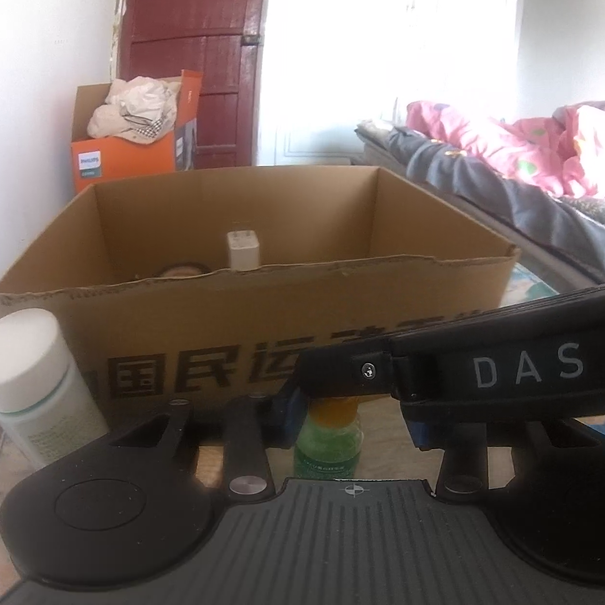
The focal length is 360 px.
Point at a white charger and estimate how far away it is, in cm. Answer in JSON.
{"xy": [243, 243], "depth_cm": 31.5}
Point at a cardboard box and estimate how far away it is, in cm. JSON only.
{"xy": [92, 261], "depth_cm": 25.6}
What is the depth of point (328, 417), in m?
0.122
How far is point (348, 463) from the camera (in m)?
0.127
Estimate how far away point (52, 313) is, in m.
0.119
